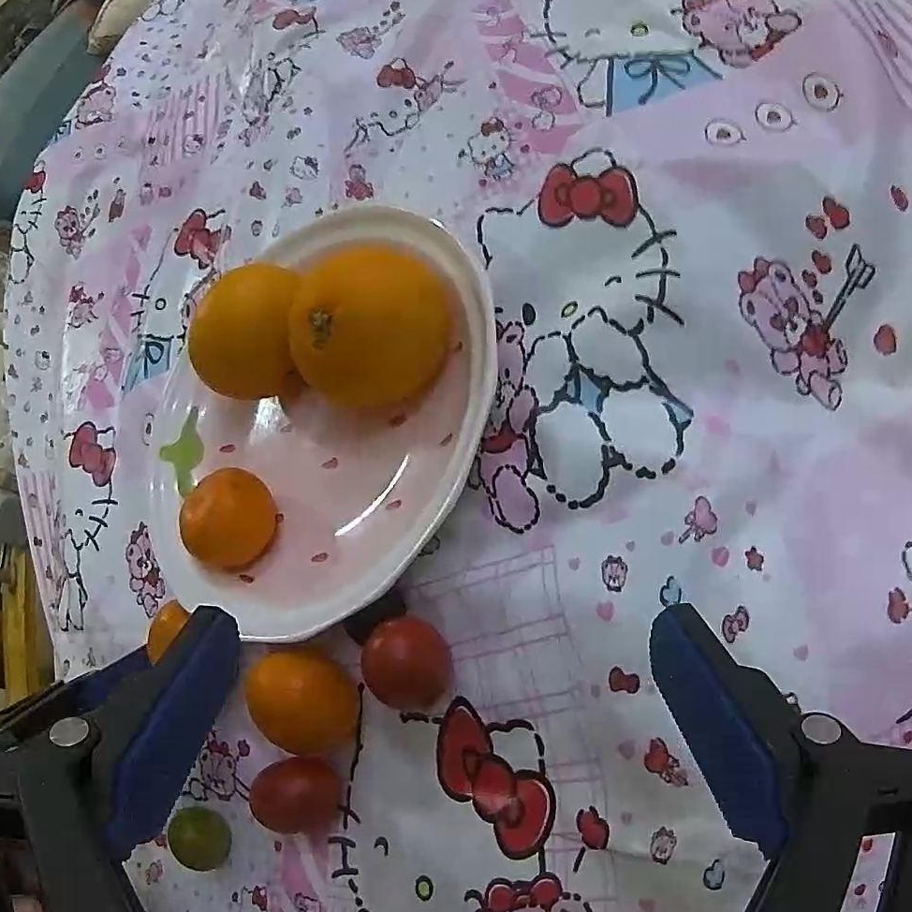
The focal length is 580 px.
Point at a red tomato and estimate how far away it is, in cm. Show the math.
Position in the image: (407, 659)
Edges: (373, 630), (440, 697)
Size in the image = √((440 − 373)² + (697 − 630)²) = 95 px
Physical size ≈ 3.1 cm
Depth = focal length × physical size ÷ size in the image = 580 × 3.1 ÷ 95 = 18.9 cm
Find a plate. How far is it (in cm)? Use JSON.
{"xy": [365, 486], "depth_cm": 23.2}
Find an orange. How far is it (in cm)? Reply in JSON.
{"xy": [371, 316], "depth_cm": 19.4}
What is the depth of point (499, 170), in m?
0.23
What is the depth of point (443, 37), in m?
0.28
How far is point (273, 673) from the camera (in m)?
0.19
